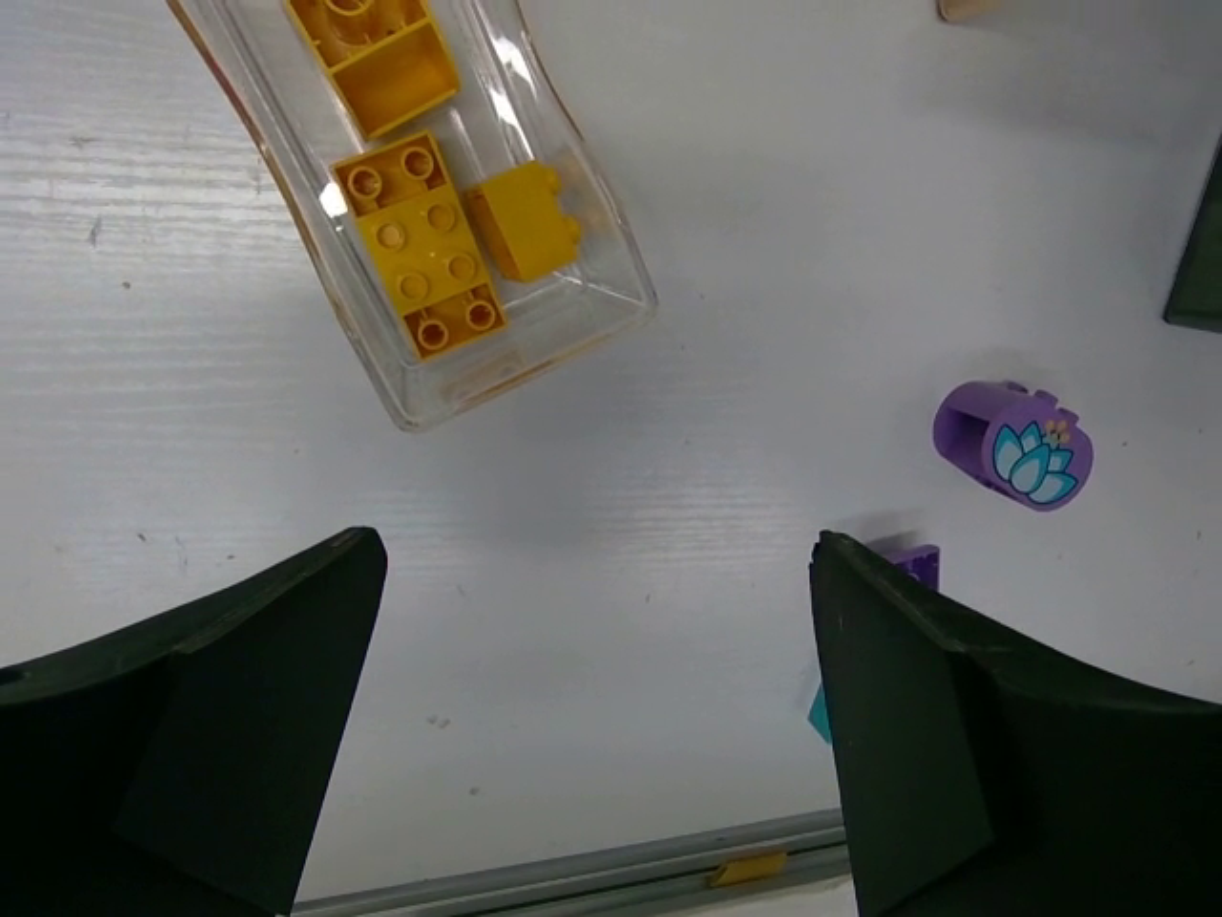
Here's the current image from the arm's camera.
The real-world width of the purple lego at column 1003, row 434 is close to 4.3cm.
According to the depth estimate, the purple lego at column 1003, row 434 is 30.0cm from the camera.
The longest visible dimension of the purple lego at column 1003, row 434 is 6.8cm.
